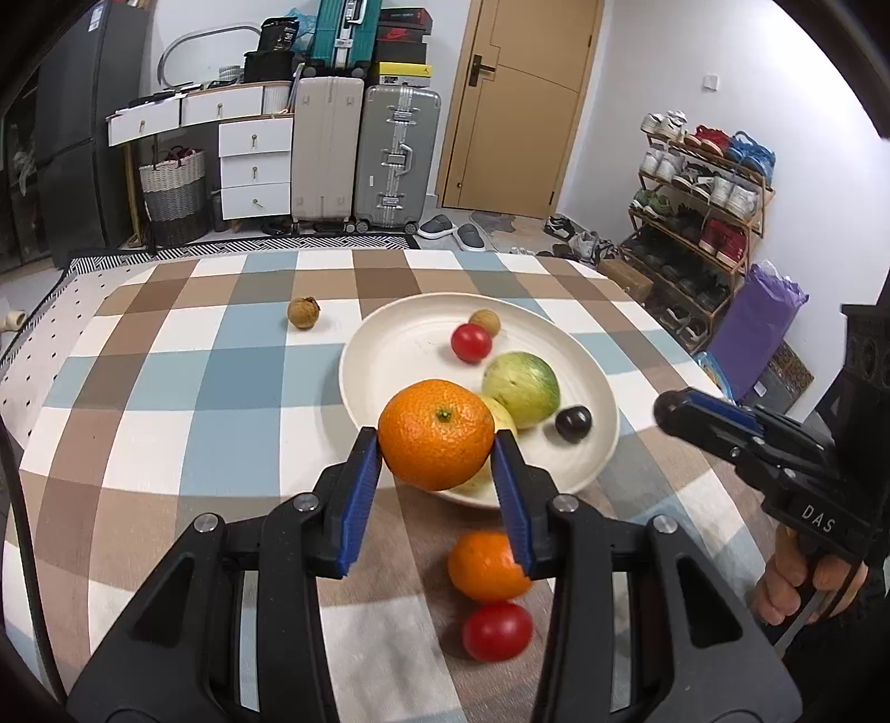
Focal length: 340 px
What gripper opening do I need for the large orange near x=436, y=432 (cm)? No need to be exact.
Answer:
4 cm
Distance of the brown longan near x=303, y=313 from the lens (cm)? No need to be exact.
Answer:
26 cm
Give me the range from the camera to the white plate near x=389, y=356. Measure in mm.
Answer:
257 mm
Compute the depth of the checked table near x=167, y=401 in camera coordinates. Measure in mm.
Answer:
188 mm
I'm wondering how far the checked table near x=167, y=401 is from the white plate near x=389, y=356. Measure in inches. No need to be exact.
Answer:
7 in
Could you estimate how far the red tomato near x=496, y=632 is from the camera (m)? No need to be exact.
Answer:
0.10 m
